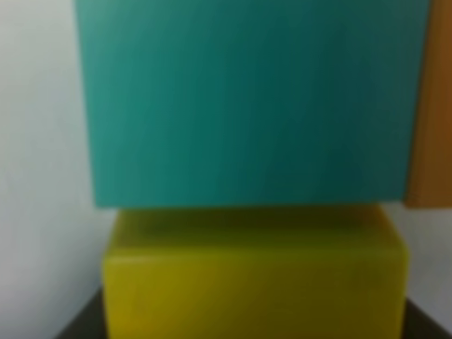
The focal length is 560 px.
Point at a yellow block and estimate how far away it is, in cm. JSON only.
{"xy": [280, 289], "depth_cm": 8.6}
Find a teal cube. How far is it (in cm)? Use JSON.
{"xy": [250, 51], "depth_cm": 7.4}
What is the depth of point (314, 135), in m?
0.078
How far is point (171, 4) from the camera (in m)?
0.071
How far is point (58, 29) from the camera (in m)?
0.098
